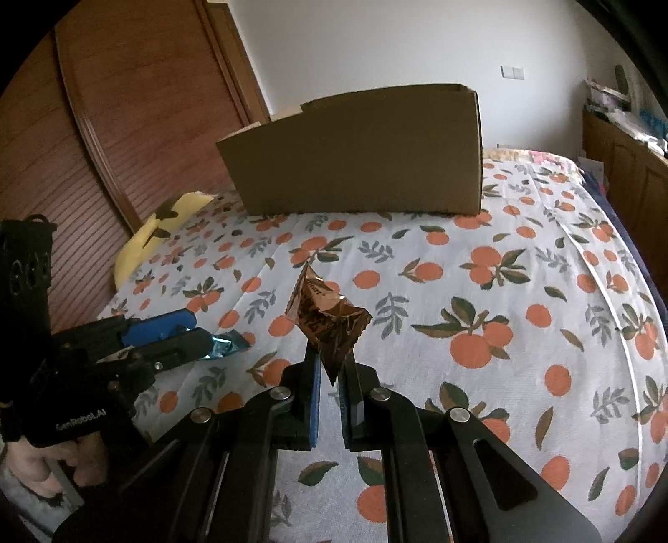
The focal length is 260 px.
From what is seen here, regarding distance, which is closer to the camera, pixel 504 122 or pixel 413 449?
pixel 413 449

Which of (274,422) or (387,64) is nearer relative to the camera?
(274,422)

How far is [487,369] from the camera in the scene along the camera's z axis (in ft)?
0.387

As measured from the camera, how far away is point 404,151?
0.677ft

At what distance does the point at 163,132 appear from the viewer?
0.656m

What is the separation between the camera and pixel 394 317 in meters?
0.166

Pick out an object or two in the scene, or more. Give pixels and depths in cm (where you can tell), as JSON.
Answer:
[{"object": "yellow pillow", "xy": [158, 233], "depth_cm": 58.9}, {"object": "wooden wardrobe", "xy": [125, 125]}, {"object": "brown foil snack packet", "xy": [326, 319], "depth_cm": 10.8}]

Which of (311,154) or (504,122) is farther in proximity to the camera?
(504,122)

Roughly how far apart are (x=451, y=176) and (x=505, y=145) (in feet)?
6.182

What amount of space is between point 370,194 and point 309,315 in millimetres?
184

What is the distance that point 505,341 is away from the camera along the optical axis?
12.6 cm

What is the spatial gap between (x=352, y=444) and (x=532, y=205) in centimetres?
29.3

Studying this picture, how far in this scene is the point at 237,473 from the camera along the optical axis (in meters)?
0.045

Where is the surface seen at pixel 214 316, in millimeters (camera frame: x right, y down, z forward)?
(-102, 36, 214)

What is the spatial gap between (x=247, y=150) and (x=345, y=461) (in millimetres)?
312

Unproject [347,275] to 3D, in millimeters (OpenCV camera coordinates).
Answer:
(16, -2, 209)

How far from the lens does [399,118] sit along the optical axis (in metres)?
0.184

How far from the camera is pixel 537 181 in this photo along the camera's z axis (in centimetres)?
24.3
